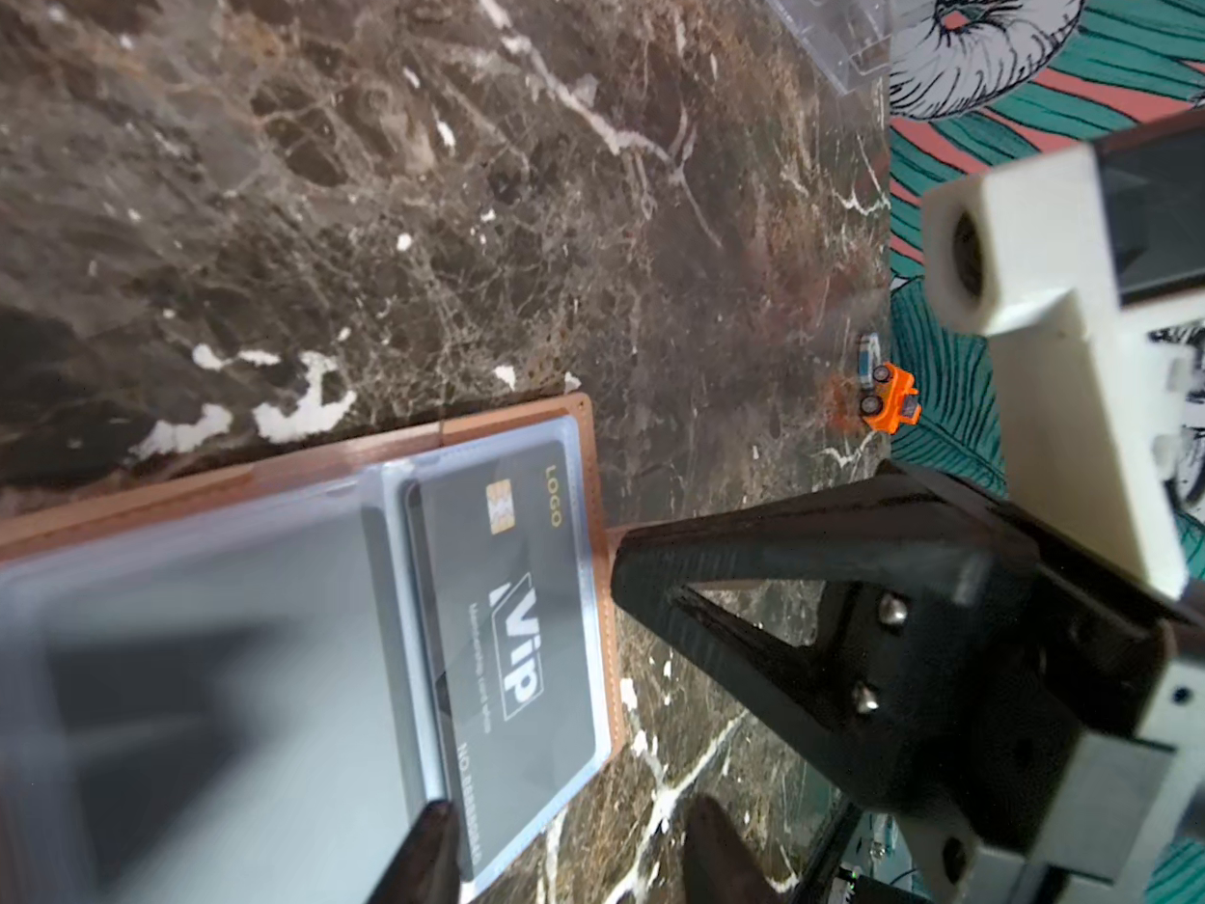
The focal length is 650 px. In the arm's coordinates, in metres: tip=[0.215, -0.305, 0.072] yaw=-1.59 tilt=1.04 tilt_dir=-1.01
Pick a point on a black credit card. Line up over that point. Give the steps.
Black credit card: at (497, 560)
Where the gripper would land: (350, 750)
Gap right in the image ≈ 0.038 m
Gap up in the image ≈ 0.031 m
Image right, in the arm's axes = (cos(yaw), sin(yaw)) = (cos(-1.59), sin(-1.59)) = (-0.019, -1.000)
Image up, in the arm's axes = (-sin(yaw), cos(yaw)) = (1.000, -0.019)
Move = gap right * image right + gap up * image up = 0.038 * (-0.019, -1.000) + 0.031 * (1.000, -0.019) = (0.030, -0.039) m
Goal = tip + move = (0.215, -0.305) + (0.030, -0.039) = (0.245, -0.344) m
Distance to move = sqrt(0.030^2 + (-0.039)^2) = 0.049 m
Lined up before the move (within 0.02 m)? 0.049 >= 0.02, so no
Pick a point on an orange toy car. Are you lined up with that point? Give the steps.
Orange toy car: at (889, 406)
Where the gripper would land: (350, 750)
Gap right in the image ≈ 0.434 m
Gap up in the image ≈ 0.096 m
Image right, in the arm's axes = (cos(yaw), sin(yaw)) = (cos(-1.59), sin(-1.59)) = (-0.019, -1.000)
Image up, in the arm's axes = (-sin(yaw), cos(yaw)) = (1.000, -0.019)
Move = gap right * image right + gap up * image up = 0.434 * (-0.019, -1.000) + 0.096 * (1.000, -0.019) = (0.088, -0.436) m
Goal = tip + move = (0.215, -0.305) + (0.088, -0.436) = (0.303, -0.741) m
Distance to move = sqrt(0.088^2 + (-0.436)^2) = 0.445 m
Lined up (within 0.02 m)? 0.445 >= 0.02, so no
